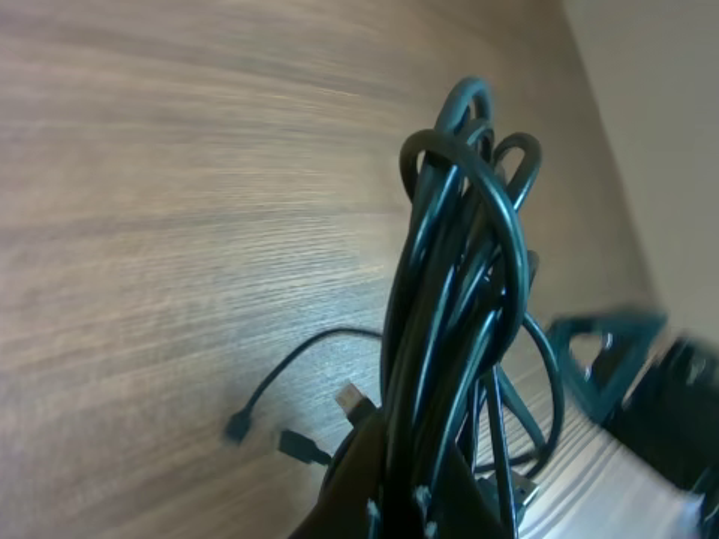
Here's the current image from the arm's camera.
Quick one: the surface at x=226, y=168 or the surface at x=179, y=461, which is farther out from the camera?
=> The surface at x=226, y=168.
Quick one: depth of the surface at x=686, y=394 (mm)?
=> Around 213 millimetres.
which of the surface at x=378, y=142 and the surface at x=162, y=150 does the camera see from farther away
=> The surface at x=378, y=142.
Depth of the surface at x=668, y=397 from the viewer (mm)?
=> Around 218 millimetres.
